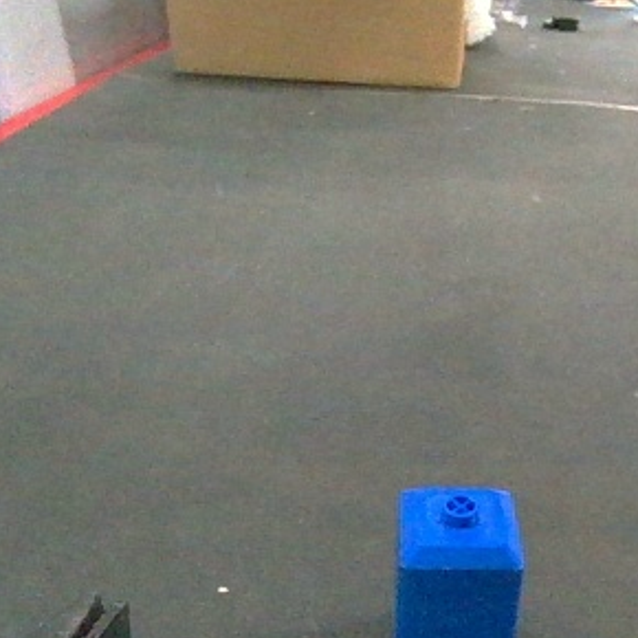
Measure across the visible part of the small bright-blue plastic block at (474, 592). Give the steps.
True size ≈ 4.5 cm
Opposite edges: (397, 592), (522, 592)
Size in pixels = 522 - 397 = 125 px
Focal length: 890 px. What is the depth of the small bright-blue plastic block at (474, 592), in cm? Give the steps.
Depth = focal length * true size / size in pixels = 890 * 4.5 / 125 = 32.0 cm
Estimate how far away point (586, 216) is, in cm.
88.8
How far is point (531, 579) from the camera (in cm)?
41.1
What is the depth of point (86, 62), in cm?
136.3
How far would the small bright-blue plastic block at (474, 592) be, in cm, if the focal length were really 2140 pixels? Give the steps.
Depth = focal length * true size / size in pixels = 2140 * 4.5 / 125 = 77.0 cm
